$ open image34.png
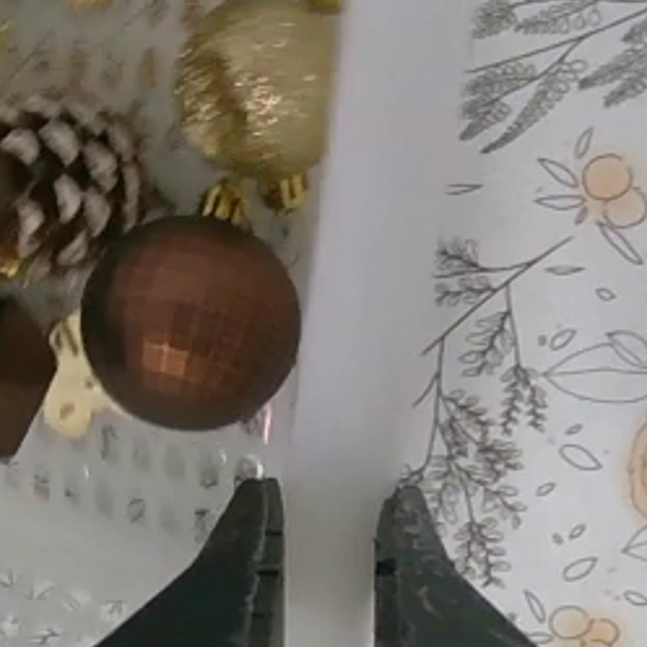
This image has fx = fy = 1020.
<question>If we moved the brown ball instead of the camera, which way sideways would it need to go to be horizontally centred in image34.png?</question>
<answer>Right.</answer>
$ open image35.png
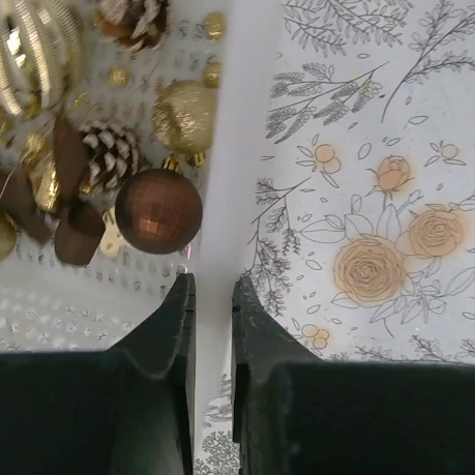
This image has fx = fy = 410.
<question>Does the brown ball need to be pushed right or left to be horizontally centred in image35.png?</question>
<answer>Right.</answer>
